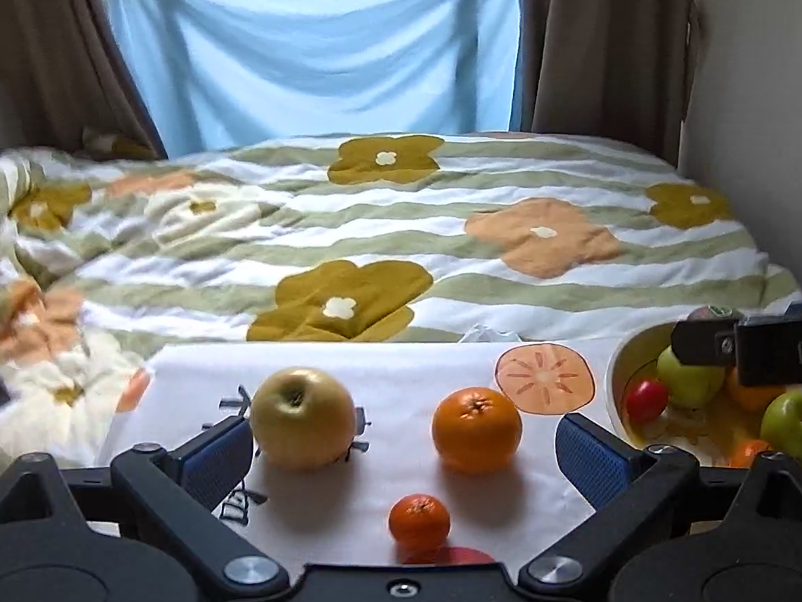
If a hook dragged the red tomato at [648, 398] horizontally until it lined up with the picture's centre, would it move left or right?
Left.
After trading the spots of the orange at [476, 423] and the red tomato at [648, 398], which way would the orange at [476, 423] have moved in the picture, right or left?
Right.
